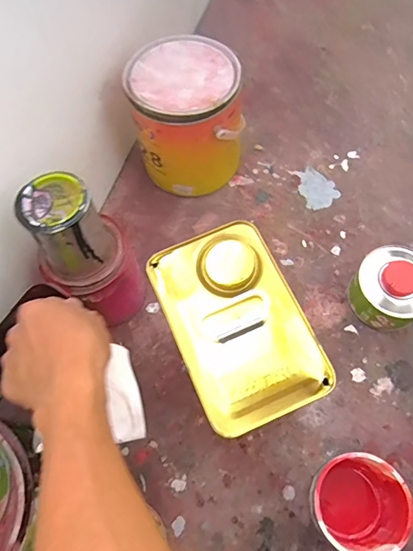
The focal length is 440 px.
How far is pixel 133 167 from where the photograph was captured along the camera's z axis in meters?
0.746

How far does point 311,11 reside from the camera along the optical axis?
89.9cm

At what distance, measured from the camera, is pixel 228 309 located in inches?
14.48

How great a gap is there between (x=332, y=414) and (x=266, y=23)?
2.516 feet

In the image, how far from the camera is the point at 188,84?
59.6 cm

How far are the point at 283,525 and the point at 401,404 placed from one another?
0.212 meters

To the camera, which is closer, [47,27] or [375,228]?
[47,27]

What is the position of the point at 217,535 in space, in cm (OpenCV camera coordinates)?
(1.4, 31.1, 52.2)

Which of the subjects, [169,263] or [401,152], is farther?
[401,152]

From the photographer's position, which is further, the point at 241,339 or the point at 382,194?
the point at 382,194

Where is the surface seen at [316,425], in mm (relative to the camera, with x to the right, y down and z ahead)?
(142, 193, 563)

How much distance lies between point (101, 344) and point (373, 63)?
2.514 ft

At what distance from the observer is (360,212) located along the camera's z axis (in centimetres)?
68.3

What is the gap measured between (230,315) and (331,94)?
59.2 centimetres

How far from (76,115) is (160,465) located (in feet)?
1.553

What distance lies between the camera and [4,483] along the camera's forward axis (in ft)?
1.249

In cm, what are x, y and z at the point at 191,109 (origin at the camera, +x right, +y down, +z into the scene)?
(-1.9, -21.3, 56.0)

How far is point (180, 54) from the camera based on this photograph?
24.40 inches

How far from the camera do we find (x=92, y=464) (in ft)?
0.807

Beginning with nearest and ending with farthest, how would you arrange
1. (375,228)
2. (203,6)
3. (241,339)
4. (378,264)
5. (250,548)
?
(241,339), (250,548), (378,264), (375,228), (203,6)

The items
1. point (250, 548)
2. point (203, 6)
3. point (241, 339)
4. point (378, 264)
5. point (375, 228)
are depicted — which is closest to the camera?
point (241, 339)

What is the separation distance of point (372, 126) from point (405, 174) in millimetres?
109

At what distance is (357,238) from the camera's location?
665mm
